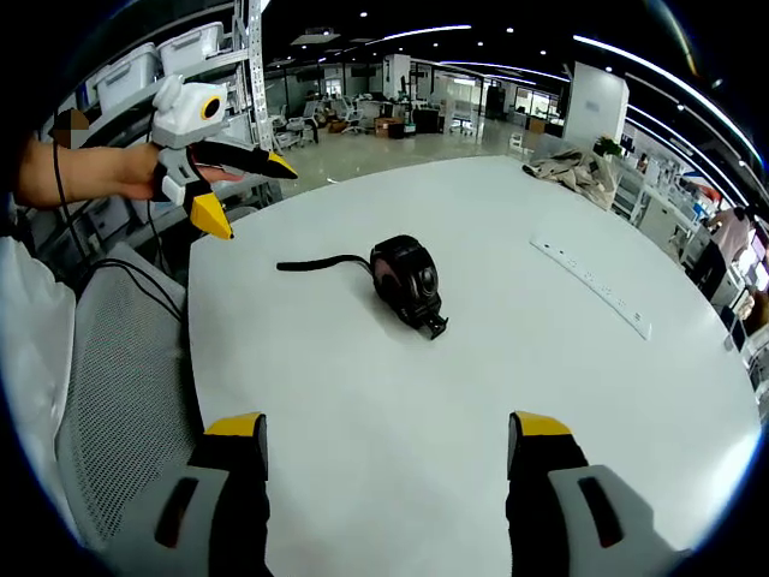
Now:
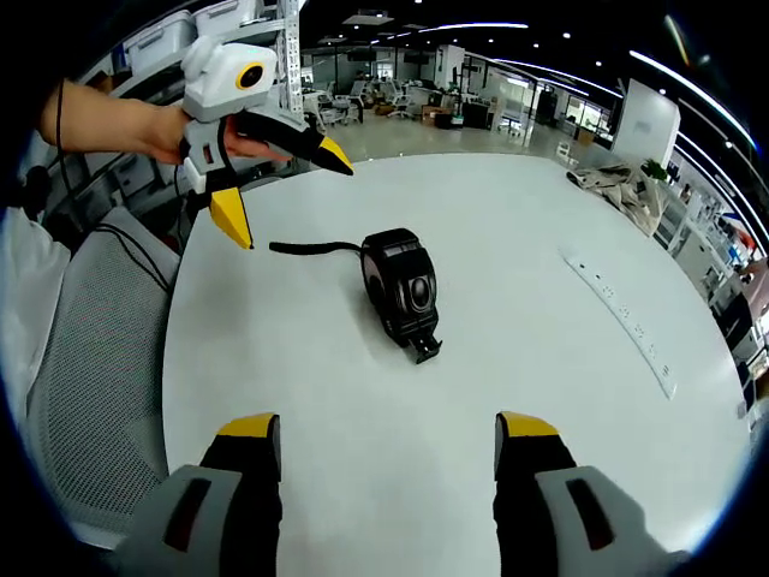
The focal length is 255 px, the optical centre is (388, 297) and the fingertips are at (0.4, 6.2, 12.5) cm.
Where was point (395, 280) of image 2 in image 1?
[408, 274]
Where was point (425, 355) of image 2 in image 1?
[436, 331]
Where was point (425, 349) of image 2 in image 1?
[435, 327]
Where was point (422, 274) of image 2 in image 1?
[427, 266]
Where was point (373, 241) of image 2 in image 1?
[383, 247]
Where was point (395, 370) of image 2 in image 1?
[415, 348]
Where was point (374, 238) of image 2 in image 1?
[383, 245]
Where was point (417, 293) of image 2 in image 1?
[426, 281]
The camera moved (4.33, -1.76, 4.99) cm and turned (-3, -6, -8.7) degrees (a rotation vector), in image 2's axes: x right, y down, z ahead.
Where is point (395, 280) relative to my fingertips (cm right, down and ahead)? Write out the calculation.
Match in image 1: (408, 274)
Lens distortion: small
With the camera's turn undone = (408, 274) rotated by (3, 6, 8.7) degrees = (440, 265)
Shift in x = 440 − 395 = 45 px
Pixels from centre = 440 − 388 = 52 px
Depth = (focal length × move right − pixels from centre × move ahead) / shift = (255 × 4.33 − 52 × 4.99) / 45 = (1104.15 − 259.48) / 45 = 844.67 / 45 = 18.8 cm
Right of the camera = (x − centre x) × depth / focal length = (395 − 388) × 18.8 / 255 = 0.5 cm
Down from the camera = (y − centre y) × depth / focal length = (280 − 297) × 18.8 / 255 = -1.3 cm
From the fingertips = (right, down, depth) − fingertips = (0.5, -1.3, 18.8) − (0.4, 6.2, 12.5) = (0.1, -7.5, 6.3) cm
Would the fingertips close on that exact spot? no
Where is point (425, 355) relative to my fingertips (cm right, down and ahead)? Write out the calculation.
Match in image 1: (436, 331)
Lens distortion: small
With the camera's turn undone = (436, 331) rotated by (3, 6, 8.7) degrees = (459, 327)
Shift in x = 459 − 425 = 34 px
Pixels from centre = 459 − 388 = 71 px
Depth = (focal length × move right − pixels from centre × move ahead) / shift = (255 × 4.33 − 71 × 4.99) / 34 = (1104.15 − 354.29) / 34 = 749.86 / 34 = 22.1 cm
Right of the camera ≈ 3.3 cm
Down from the camera ≈ 5.1 cm
From the fingertips = (right, down, depth) − fingertips = (3.3, 5.1, 22.1) − (0.4, 6.2, 12.5) = (2.9, -1.1, 9.6) cm
Would the fingertips close on that exact spot? no
